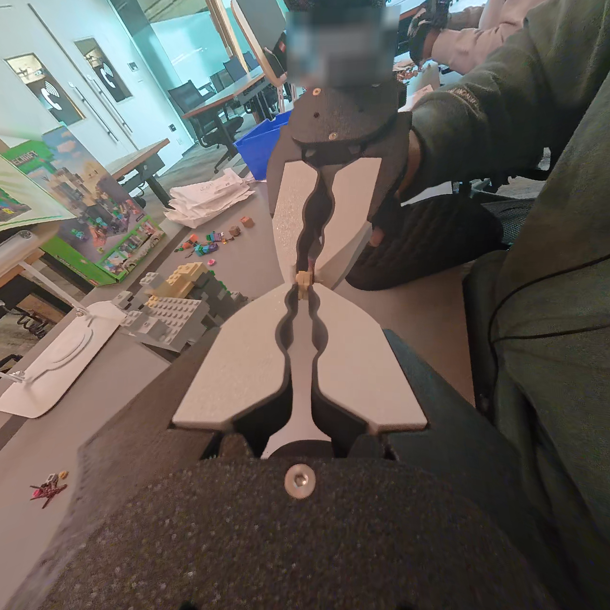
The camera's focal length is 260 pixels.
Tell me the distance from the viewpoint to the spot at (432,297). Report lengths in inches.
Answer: 10.6 in
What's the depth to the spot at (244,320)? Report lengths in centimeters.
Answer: 9.7 cm
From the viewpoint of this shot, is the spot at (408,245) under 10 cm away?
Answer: No
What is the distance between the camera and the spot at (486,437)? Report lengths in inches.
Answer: 2.4 in
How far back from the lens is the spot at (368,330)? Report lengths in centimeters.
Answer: 9.4 cm
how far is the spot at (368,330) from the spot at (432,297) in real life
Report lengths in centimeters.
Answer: 20.8 cm
